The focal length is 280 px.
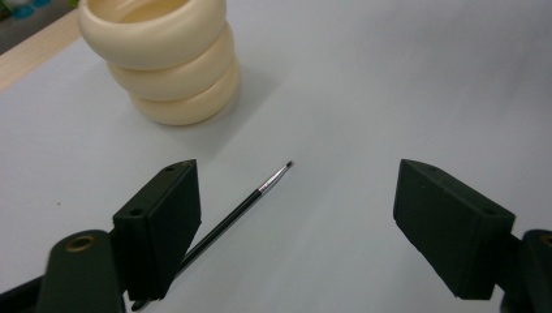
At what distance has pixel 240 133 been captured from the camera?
24.8cm

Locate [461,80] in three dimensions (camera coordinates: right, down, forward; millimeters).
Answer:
(173, -72, 263)

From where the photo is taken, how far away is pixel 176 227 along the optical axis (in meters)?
0.080

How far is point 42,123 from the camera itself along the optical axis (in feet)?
0.880

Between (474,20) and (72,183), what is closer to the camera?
(72,183)

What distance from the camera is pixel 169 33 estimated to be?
0.577ft

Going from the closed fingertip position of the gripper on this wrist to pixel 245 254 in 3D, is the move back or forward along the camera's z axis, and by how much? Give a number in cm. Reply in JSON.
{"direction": "forward", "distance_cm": 8.3}

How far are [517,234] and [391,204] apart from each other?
0.085m

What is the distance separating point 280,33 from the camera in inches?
12.19

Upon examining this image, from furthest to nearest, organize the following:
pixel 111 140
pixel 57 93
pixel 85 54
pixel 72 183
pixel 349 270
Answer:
pixel 85 54 > pixel 57 93 > pixel 111 140 > pixel 72 183 > pixel 349 270

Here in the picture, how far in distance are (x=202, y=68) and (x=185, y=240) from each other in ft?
0.510

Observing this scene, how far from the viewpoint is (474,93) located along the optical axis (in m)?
0.255

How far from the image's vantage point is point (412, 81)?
0.266m

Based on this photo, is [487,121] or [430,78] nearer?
[487,121]

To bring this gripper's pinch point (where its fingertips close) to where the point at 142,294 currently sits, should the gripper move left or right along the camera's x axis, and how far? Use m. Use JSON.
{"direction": "left", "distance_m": 0.043}

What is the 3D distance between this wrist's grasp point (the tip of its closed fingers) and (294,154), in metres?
0.121

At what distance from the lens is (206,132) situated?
0.820ft

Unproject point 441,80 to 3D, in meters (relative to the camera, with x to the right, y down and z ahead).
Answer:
(0.156, -0.072, 0.264)

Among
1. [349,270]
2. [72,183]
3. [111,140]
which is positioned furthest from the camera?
[111,140]

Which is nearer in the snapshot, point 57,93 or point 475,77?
point 475,77

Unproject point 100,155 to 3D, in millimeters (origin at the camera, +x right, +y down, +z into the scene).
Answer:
(-153, -1, 245)

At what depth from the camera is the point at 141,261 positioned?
0.068m

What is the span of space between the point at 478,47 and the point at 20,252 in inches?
17.13

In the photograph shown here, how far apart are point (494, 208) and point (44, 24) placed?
2.087 m

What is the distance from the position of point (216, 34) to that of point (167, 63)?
41 mm

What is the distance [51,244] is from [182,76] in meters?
0.157

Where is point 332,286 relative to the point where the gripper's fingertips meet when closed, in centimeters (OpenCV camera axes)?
(2.7, 7.7, 7.1)
